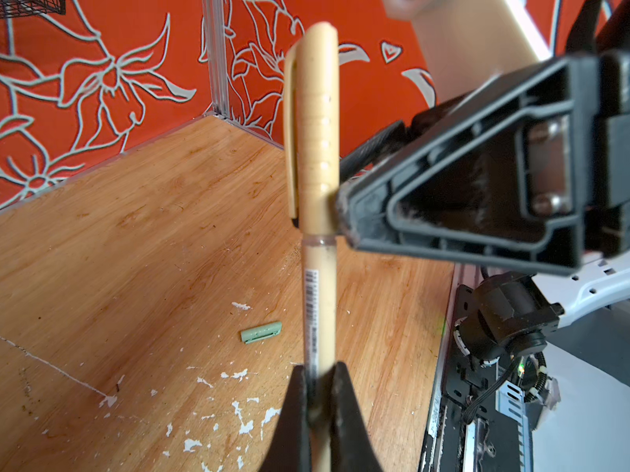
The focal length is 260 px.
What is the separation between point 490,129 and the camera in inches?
3.11

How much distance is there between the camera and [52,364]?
324mm

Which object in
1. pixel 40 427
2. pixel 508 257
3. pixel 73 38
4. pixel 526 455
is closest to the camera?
pixel 508 257

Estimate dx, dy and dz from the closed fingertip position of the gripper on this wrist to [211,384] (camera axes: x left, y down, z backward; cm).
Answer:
(12.9, 12.6, -24.2)

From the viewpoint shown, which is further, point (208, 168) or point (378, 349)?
point (208, 168)

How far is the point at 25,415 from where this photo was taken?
292 mm

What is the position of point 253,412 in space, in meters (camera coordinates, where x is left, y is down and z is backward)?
(0.074, 0.200, -0.328)

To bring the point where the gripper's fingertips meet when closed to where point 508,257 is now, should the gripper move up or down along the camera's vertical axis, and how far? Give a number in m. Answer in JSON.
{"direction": "up", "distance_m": 0.041}

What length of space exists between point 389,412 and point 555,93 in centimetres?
37.5

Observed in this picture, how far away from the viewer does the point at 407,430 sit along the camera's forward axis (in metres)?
0.34

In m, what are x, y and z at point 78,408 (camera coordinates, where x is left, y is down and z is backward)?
(0.264, 0.180, -0.303)

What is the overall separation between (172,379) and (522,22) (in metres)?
0.42

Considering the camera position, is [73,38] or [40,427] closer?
[40,427]

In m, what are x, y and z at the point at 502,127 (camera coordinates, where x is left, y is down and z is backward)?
(-0.056, -0.031, -0.079)

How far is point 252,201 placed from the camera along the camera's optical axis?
1.799 feet

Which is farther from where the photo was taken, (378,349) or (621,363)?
(621,363)

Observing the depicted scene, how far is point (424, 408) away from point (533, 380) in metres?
0.19

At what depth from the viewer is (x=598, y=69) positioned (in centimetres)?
8.2

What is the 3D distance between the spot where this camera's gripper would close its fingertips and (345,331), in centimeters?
33.1

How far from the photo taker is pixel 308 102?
75 millimetres

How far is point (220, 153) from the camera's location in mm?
633

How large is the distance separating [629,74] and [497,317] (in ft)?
1.05

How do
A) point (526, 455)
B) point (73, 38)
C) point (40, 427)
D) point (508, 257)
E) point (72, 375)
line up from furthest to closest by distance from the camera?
point (73, 38) → point (526, 455) → point (72, 375) → point (40, 427) → point (508, 257)

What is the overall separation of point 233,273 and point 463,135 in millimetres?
410

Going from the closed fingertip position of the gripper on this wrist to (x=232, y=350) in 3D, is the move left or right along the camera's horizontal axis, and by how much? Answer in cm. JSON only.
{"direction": "left", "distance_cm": 11.1}

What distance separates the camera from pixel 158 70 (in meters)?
0.59

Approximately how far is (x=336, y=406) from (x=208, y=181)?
22.13 inches
